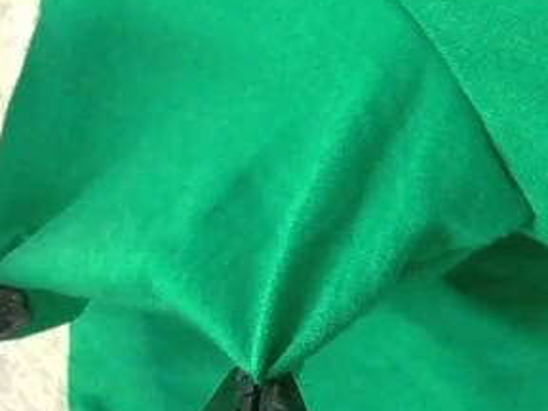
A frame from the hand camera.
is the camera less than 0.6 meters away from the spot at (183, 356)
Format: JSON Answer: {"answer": true}
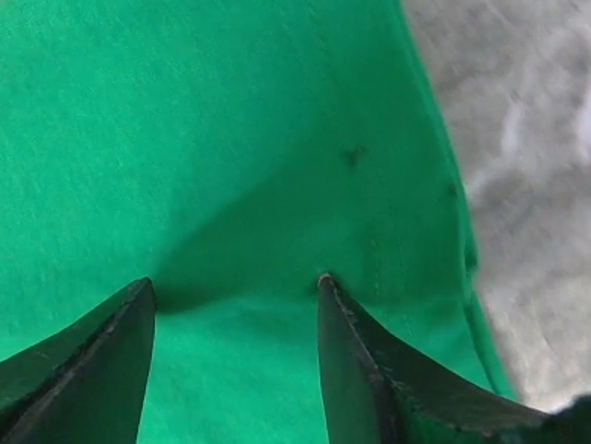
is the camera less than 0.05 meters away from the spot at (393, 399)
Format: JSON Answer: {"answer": false}
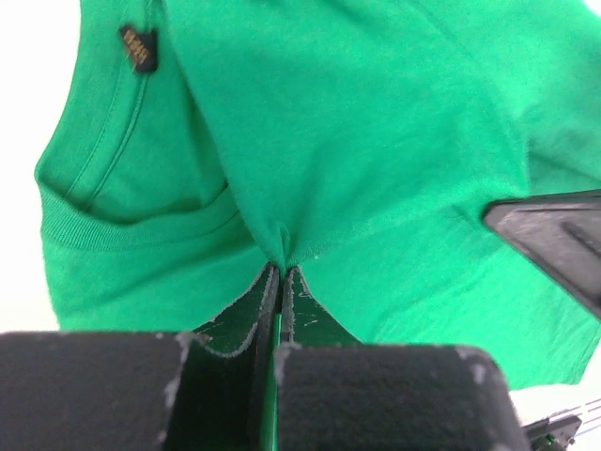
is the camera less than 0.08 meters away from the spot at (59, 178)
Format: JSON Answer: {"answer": false}
